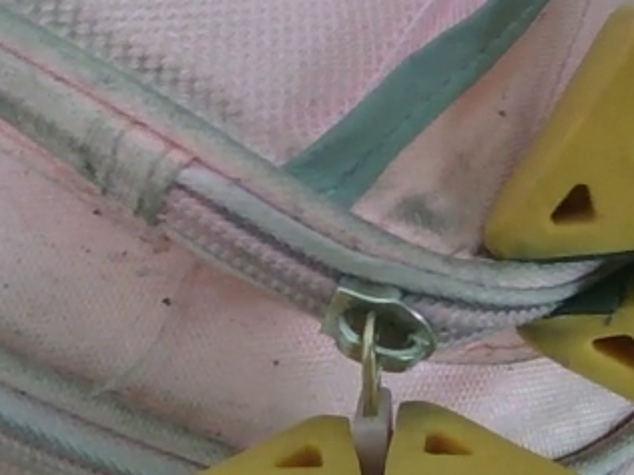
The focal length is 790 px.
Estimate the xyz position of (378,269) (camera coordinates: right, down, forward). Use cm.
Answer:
(0.7, 0.4, 9.4)

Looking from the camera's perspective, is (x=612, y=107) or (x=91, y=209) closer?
(x=612, y=107)

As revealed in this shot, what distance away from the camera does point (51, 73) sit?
0.093 m

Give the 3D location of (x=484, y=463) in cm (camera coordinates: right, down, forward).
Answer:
(1.6, 2.2, 7.8)

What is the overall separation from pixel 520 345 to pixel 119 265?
0.059 meters

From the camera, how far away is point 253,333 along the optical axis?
0.109 meters

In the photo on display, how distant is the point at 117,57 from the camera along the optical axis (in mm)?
99

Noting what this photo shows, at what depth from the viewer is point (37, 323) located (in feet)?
0.352

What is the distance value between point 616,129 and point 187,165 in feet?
0.159

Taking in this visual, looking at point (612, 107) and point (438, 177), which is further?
point (438, 177)

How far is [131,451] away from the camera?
112 millimetres

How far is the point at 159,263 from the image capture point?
10.7 cm

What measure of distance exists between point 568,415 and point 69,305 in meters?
0.079

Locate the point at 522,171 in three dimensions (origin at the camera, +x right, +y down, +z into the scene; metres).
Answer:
(0.026, -0.008, 0.098)

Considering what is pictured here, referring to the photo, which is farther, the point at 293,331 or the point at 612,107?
the point at 293,331

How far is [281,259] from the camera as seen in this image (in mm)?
94

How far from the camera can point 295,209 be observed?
3.67 inches

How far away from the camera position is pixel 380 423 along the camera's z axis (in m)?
0.087

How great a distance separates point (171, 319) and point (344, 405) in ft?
0.089

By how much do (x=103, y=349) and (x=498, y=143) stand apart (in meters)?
0.062
